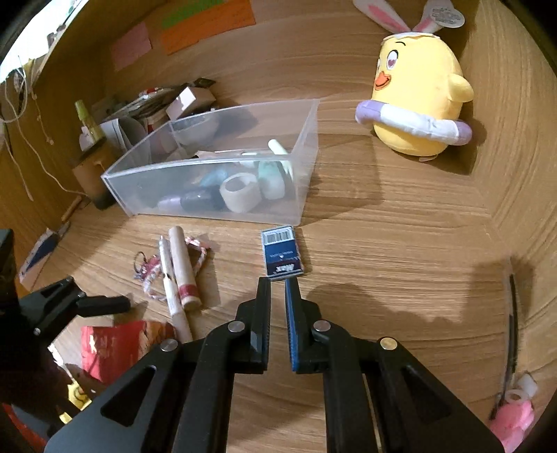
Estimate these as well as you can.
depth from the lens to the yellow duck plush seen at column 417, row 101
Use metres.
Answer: 0.158 metres, roughly.
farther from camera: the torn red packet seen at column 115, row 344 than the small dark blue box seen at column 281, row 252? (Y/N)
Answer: N
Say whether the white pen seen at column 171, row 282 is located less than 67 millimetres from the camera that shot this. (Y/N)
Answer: N
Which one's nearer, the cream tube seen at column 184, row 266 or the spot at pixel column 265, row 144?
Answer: Pretty sure it's the cream tube seen at column 184, row 266.
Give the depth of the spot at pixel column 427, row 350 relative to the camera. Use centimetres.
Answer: It's 9.9 centimetres away.
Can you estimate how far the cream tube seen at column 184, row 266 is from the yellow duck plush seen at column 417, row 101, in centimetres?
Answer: About 27.9 centimetres, straight-line.
